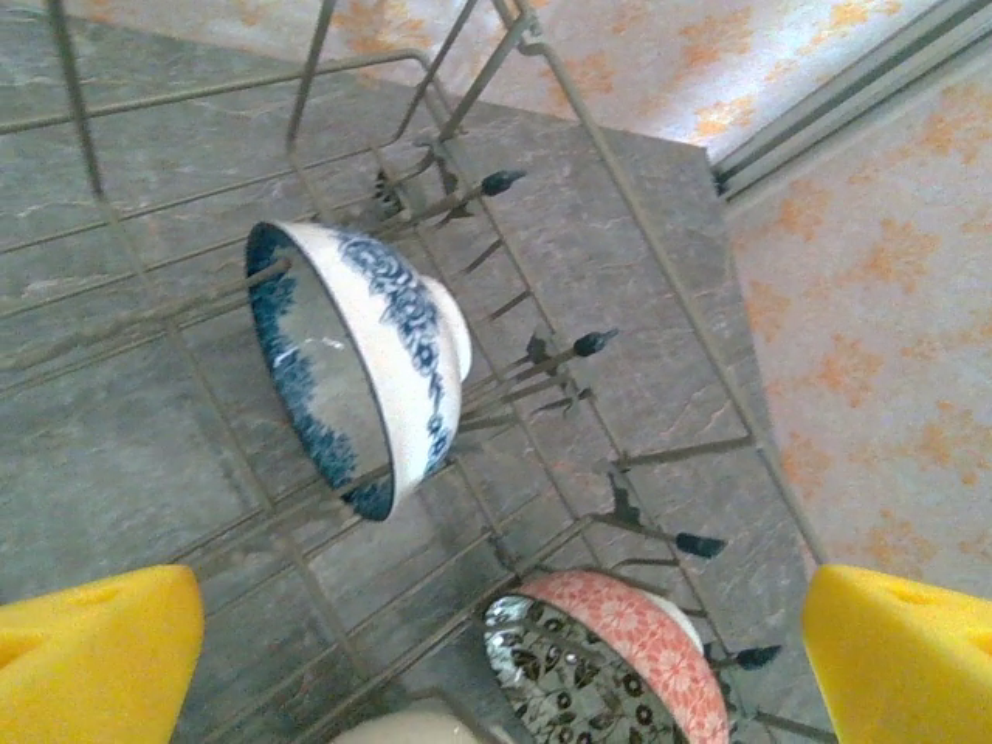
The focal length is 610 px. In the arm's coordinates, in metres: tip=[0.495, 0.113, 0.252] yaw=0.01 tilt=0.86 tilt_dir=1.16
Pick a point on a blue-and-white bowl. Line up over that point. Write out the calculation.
Blue-and-white bowl: pixel (366, 347)
Spot straight below the gripper: (298, 574)
Offset right in the image ≈ -0.007 m (as if seen from straight overhead; perspective puts the point's pixel right of the landing spot)
Offset up in the image ≈ 0.065 m
Image right, in the arm's axes = (cos(yaw), sin(yaw)) = (cos(0.01), sin(0.01)) = (1.000, 0.010)
Image up, in the arm's axes = (-sin(yaw), cos(yaw)) = (-0.010, 1.000)
Move = offset right × image right + offset up × image up = -0.007 × (1.000, 0.010) + 0.065 × (-0.010, 1.000) = (-0.008, 0.065) m
Goal = tip + move = (0.495, 0.113) + (-0.008, 0.065) = (0.487, 0.178) m
Distance to move = √((-0.008)² + 0.065²) = 0.065 m
Lined up before the move (within 0.02 m)? 0.065 ≥ 0.02, so no
